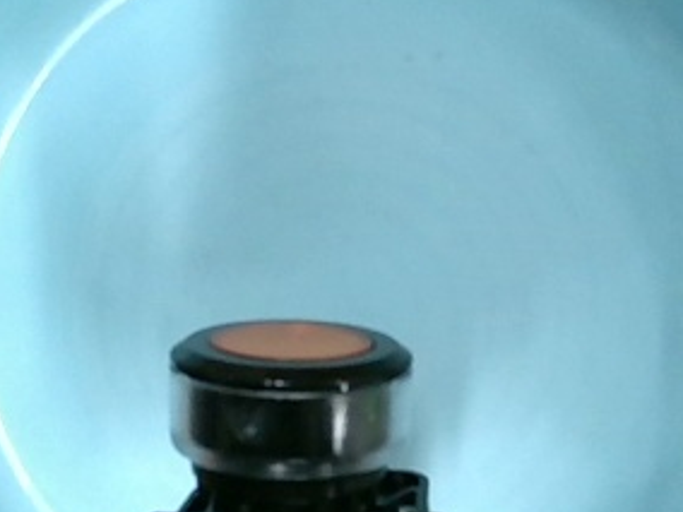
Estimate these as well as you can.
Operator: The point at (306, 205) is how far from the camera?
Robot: 18 cm
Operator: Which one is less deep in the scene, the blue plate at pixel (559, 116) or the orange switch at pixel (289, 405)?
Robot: the orange switch
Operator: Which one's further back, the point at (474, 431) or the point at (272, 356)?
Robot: the point at (474, 431)
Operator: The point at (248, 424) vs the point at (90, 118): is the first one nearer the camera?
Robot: yes
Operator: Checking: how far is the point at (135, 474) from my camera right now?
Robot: 19 cm
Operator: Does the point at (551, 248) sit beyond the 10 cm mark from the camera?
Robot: yes
